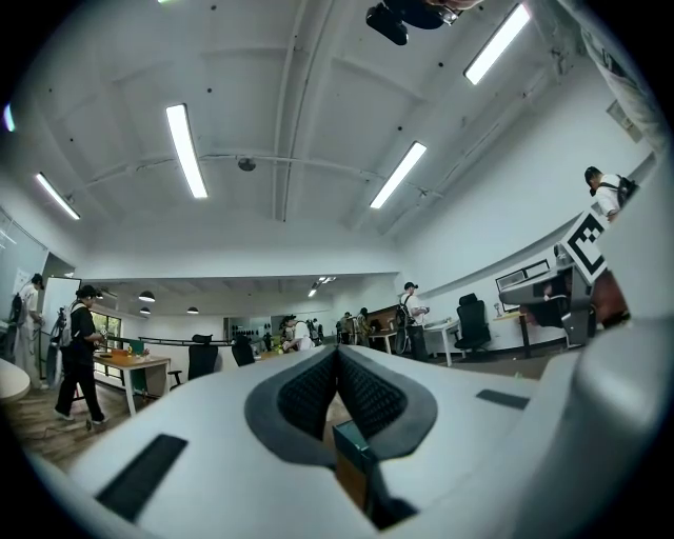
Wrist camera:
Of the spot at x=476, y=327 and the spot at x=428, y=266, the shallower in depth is the spot at x=476, y=327.
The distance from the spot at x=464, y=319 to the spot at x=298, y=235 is 3.59 m.
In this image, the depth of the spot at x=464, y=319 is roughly 2.30 m.
